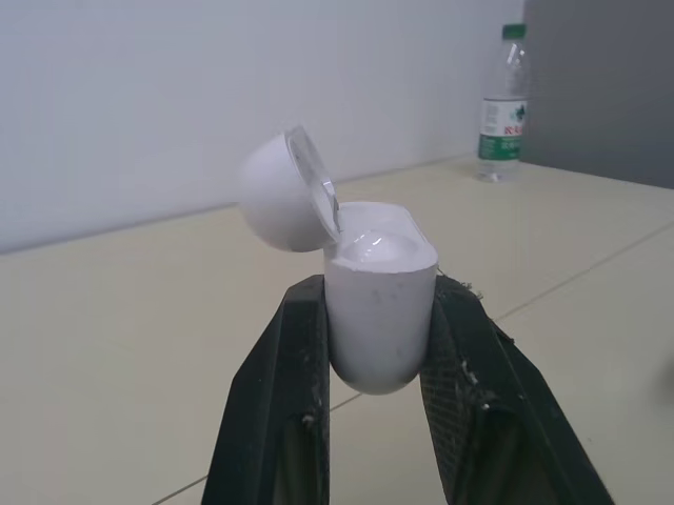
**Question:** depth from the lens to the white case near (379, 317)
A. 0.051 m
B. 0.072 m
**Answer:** B

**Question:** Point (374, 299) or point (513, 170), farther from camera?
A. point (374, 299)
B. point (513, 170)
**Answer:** B

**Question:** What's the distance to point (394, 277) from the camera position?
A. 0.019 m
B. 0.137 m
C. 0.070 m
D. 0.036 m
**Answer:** C

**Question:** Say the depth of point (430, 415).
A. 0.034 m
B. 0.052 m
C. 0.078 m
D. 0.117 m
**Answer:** C

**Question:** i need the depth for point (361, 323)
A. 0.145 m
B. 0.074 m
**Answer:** B

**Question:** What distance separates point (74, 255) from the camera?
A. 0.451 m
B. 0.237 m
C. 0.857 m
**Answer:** A

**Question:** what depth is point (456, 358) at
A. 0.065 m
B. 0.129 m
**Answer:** A

